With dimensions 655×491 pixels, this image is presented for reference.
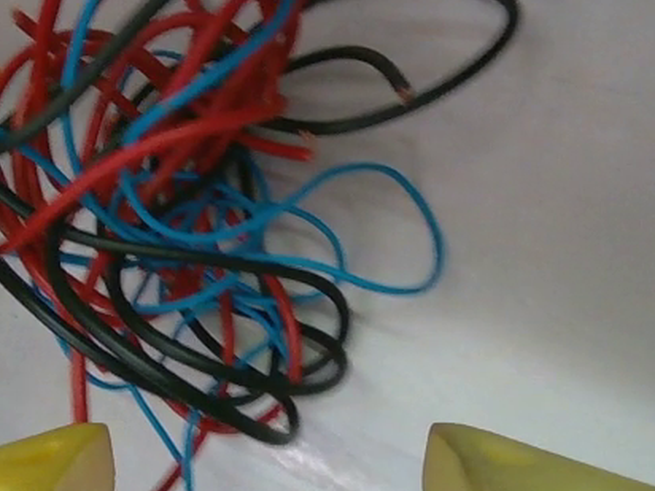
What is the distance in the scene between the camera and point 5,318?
216 mm

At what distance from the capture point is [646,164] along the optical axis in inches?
5.30

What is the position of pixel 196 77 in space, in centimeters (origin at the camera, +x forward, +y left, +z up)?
(11.6, 2.5, 3.2)

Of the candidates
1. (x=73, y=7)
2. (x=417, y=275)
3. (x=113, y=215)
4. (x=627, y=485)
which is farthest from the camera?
(x=73, y=7)

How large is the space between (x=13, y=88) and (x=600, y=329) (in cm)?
19.7

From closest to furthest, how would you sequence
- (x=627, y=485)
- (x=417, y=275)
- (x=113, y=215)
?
(x=627, y=485) < (x=113, y=215) < (x=417, y=275)

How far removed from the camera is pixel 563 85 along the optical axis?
0.462 ft

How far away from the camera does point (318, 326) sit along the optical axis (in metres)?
0.165

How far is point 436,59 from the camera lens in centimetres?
15.2

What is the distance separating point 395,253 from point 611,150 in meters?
0.052

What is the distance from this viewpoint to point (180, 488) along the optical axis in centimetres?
18.4

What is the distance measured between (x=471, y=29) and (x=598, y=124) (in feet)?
0.118

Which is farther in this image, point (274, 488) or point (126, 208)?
point (274, 488)

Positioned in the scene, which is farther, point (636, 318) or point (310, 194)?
point (310, 194)

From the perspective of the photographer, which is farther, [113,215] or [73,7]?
[73,7]

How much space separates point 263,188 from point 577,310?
81mm

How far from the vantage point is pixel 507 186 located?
146 millimetres

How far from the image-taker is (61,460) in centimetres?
7.5

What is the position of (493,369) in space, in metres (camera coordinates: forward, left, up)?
(0.147, -0.037, -0.028)

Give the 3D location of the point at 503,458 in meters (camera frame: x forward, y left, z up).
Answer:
(0.082, -0.022, -0.027)

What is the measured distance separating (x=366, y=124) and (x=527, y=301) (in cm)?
5.5

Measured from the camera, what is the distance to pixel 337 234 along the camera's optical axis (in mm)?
163
